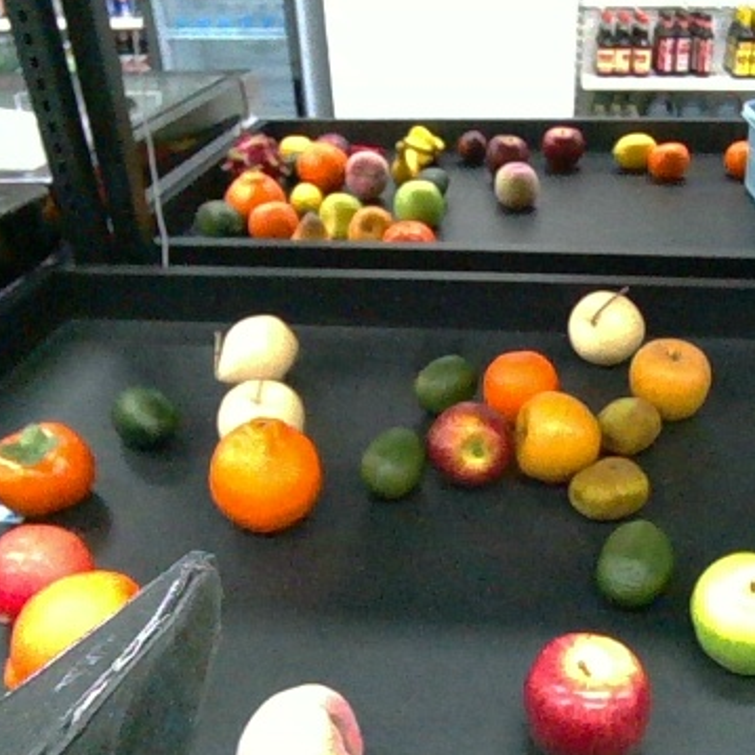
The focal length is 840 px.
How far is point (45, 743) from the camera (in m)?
0.069
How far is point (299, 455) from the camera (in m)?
0.731
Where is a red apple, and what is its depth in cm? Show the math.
Location: (585, 699)
Endpoints: (524, 702), (650, 702)
Size in the image = 650 - 524 = 126 px
Physical size ≈ 7.9 cm
Depth = focal length * physical size / size in the image = 840 * 7.9 / 126 = 52.7 cm
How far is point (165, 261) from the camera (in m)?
1.118
